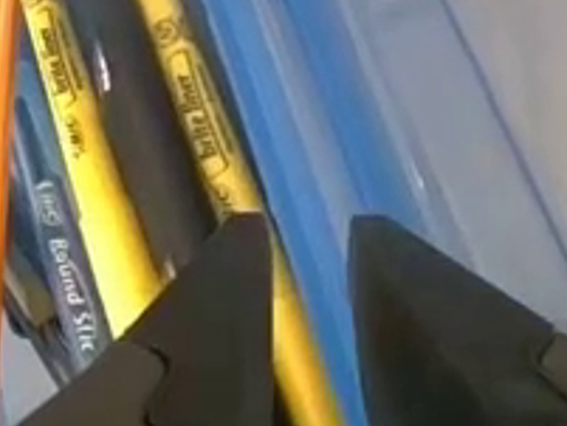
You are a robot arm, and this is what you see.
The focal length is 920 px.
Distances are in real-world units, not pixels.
Q: What is the distance between pixel [97, 393] and pixel [469, 57], measured point to point?
A: 107 mm.
Q: distance from camera to pixel [469, 57]?
A: 153 mm.
Q: depth of pixel [238, 136]
A: 167 mm.
Q: What's the range from the camera to pixel [97, 393]?
A: 64 mm.
Q: Report the depth value at pixel [255, 277].
A: 84 mm.
